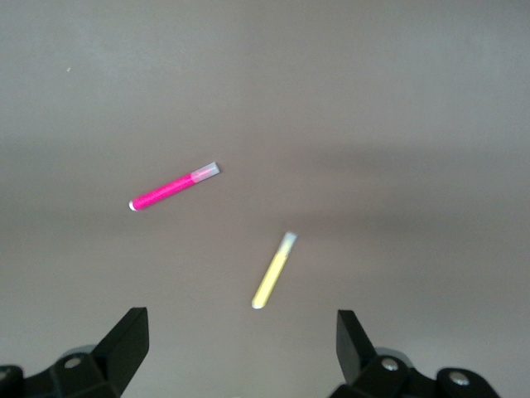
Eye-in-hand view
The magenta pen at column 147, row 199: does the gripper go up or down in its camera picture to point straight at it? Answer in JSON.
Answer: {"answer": "up"}
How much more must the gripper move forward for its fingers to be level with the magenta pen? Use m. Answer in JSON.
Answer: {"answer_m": 0.279}
